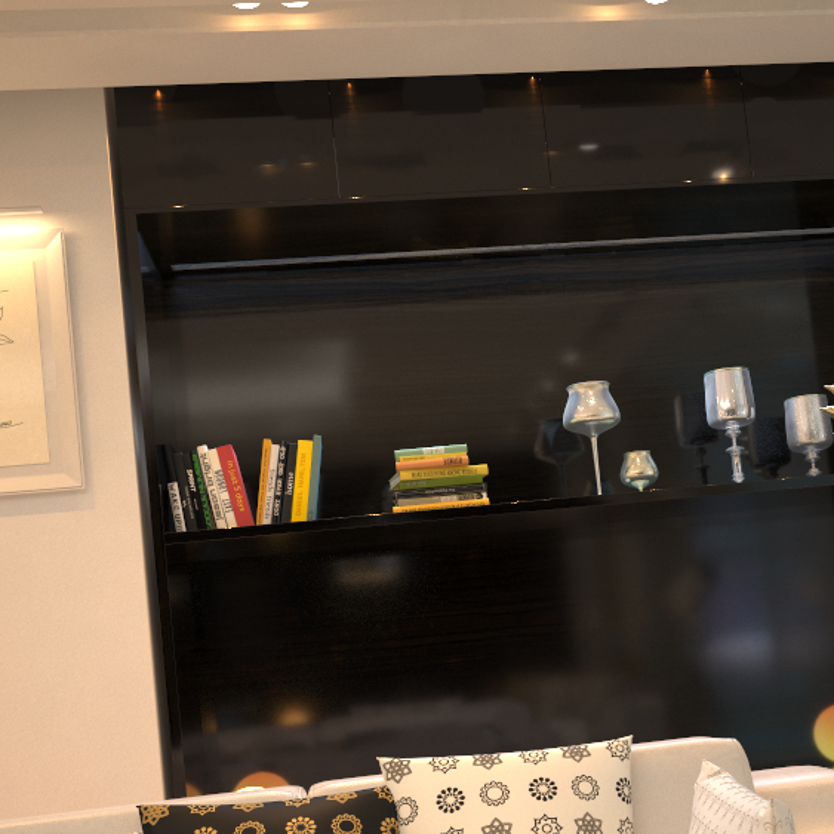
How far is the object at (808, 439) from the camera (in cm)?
434.9
